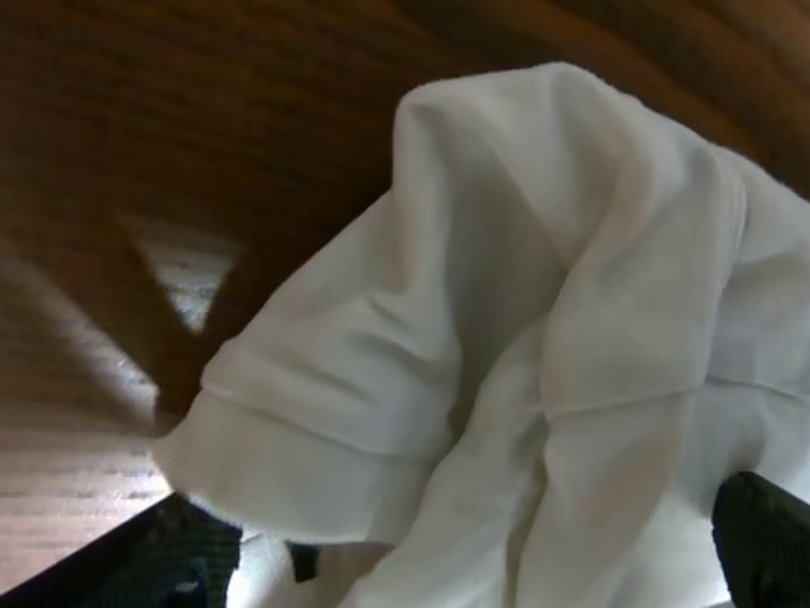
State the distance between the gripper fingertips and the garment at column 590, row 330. 3.5 cm
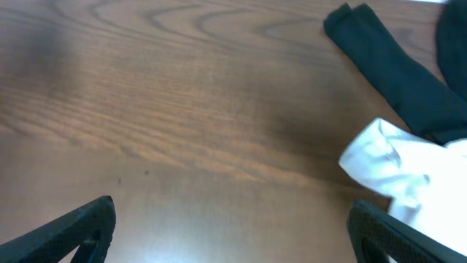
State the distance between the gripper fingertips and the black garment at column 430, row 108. 34.6 cm
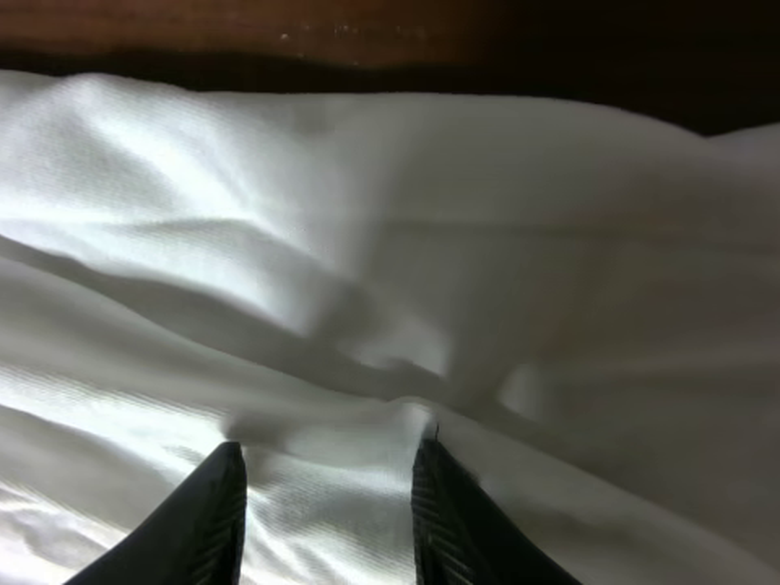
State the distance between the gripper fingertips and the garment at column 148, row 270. 5.3 cm
